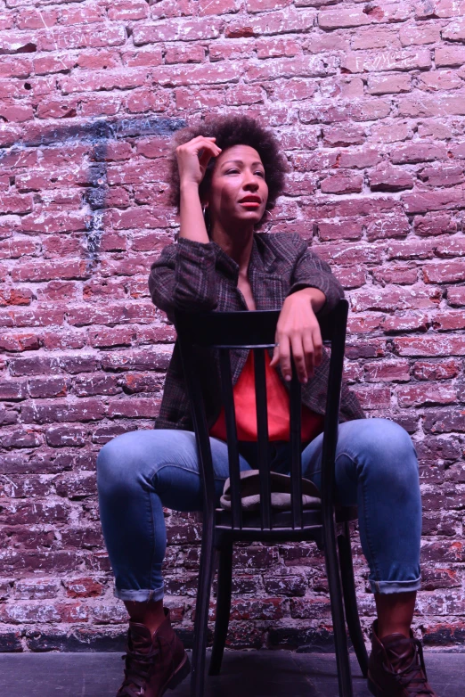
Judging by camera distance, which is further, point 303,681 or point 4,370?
point 4,370

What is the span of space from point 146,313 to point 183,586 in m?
0.91

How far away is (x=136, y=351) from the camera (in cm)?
232

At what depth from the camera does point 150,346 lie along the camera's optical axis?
2.32 meters

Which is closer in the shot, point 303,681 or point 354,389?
point 303,681

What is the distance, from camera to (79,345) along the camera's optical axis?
234 cm

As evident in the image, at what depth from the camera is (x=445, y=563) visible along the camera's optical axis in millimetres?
2184

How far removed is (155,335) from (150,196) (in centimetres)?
49

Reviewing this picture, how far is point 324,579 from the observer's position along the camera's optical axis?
2195 mm

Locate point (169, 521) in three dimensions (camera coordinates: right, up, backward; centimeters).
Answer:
(-21, -57, -225)

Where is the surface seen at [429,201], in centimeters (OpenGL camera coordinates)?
(67, 50, -230)

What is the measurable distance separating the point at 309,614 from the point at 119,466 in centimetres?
109

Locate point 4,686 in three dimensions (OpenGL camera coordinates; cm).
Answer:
(-61, -90, -182)

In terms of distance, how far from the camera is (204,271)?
5.06ft

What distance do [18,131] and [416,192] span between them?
1.42 m

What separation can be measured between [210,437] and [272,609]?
822 millimetres

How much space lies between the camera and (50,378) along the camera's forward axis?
2.34m

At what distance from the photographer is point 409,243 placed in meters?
2.29

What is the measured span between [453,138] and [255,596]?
65.5 inches

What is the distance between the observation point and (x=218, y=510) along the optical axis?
57.5 inches
